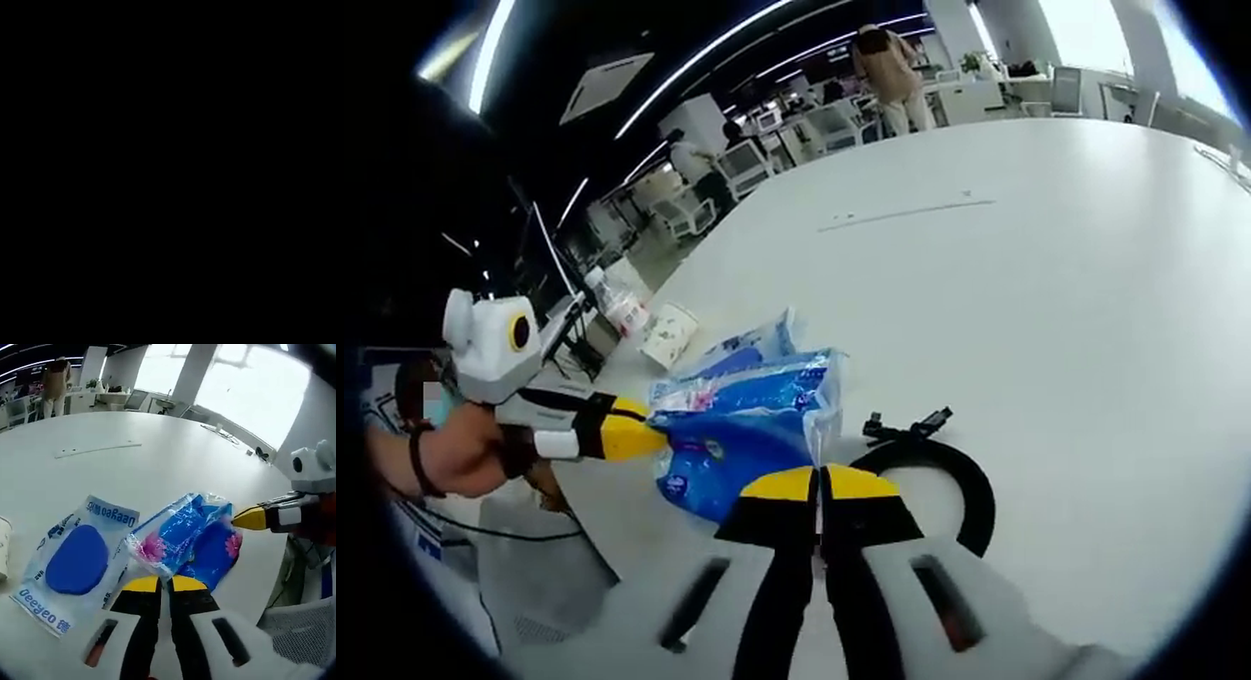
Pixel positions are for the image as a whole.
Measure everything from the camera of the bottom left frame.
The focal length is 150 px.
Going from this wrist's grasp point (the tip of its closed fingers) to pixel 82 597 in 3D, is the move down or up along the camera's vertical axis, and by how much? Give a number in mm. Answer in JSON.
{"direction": "down", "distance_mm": 56}

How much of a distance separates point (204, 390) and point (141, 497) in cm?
291.1

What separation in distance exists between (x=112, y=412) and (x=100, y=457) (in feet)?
2.27

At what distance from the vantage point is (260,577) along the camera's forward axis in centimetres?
23.8

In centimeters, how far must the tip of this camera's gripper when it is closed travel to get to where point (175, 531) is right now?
4.0

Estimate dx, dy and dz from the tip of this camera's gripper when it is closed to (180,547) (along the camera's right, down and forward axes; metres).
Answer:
(0.017, -0.015, 0.016)

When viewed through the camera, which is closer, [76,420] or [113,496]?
[113,496]

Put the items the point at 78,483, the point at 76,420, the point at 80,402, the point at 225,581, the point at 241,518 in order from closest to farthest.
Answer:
1. the point at 241,518
2. the point at 225,581
3. the point at 78,483
4. the point at 76,420
5. the point at 80,402

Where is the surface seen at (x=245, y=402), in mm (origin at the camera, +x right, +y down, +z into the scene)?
(1262, -1751, 1653)

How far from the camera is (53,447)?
0.33 m

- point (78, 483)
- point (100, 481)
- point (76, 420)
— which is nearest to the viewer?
point (78, 483)

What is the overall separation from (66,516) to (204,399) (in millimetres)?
2955

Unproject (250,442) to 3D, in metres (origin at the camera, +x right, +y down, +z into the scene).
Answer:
(1.311, -1.090, 1.870)

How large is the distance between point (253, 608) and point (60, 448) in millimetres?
615

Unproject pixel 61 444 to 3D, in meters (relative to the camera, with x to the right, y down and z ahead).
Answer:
(-0.346, -0.219, 0.349)

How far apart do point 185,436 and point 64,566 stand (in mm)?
765

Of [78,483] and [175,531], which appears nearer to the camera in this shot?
[175,531]

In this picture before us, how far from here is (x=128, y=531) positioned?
21.1 centimetres

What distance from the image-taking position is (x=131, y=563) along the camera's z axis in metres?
0.20

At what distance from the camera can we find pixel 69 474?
272 mm

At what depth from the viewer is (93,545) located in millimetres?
182

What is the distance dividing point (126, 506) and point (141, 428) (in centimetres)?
52.8

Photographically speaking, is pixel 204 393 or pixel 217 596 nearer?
pixel 217 596

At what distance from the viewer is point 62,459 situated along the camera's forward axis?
0.983ft

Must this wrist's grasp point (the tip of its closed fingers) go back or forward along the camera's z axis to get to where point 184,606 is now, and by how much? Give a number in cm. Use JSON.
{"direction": "back", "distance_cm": 5.5}

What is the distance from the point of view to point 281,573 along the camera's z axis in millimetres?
1295

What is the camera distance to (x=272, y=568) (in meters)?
0.26
